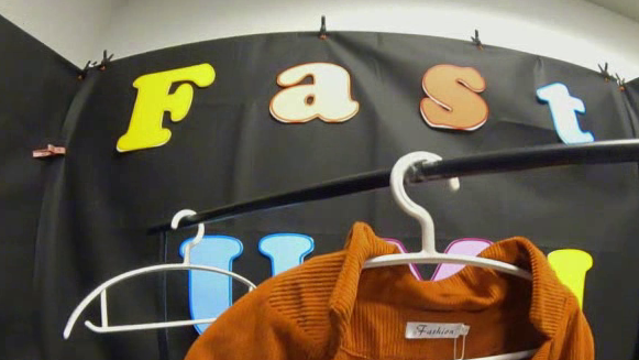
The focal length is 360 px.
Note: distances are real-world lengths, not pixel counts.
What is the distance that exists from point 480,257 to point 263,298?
7.02 inches

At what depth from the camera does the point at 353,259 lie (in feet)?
0.69

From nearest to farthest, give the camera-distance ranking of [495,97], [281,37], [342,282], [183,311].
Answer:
[342,282]
[183,311]
[495,97]
[281,37]

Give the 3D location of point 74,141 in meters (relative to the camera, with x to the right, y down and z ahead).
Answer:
(-0.806, -0.209, 0.968)

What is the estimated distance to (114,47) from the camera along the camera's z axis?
118.7 centimetres

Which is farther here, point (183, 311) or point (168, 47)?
point (168, 47)

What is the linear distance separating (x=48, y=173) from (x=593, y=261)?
1.61 metres

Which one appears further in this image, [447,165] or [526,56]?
[526,56]

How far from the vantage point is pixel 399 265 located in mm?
246

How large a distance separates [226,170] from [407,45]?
700 millimetres

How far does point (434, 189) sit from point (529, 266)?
1.994 feet

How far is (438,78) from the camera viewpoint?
37.79 inches

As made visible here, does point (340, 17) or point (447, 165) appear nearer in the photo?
point (447, 165)

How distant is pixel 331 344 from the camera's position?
18.5 cm

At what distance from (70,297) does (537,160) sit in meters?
1.09

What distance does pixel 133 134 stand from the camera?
95.8 cm

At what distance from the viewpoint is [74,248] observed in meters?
0.83

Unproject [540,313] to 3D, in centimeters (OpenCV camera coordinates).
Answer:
(16.6, 10.2, 20.6)

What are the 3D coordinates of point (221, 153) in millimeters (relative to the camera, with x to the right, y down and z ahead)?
(-256, -88, 908)

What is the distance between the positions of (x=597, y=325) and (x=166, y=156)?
126.8cm

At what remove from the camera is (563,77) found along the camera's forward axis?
90.4 centimetres

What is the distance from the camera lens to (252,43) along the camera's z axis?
42.07 inches

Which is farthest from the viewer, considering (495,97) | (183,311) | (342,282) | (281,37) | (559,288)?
(281,37)
